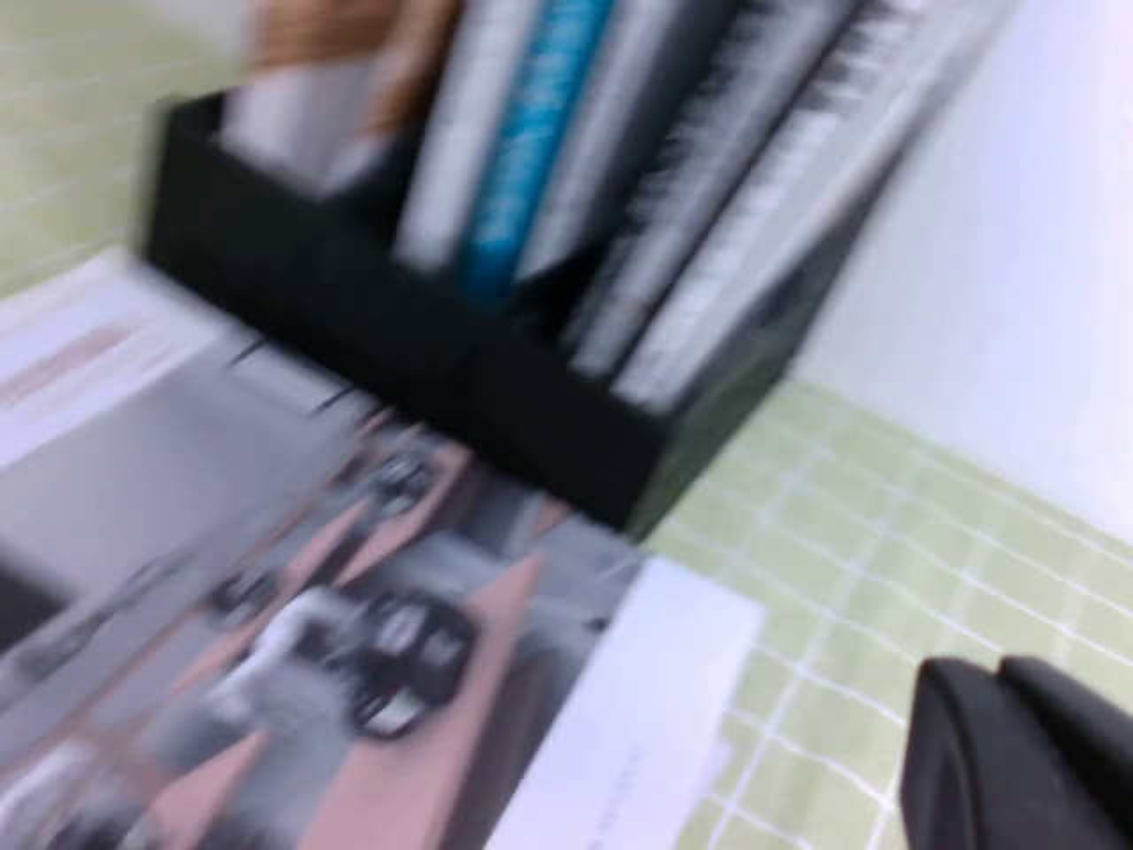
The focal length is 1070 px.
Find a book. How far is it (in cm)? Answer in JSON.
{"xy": [498, 247], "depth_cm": 42.1}
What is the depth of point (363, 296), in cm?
39.8
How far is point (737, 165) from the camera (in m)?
0.350
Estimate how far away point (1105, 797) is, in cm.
8.8
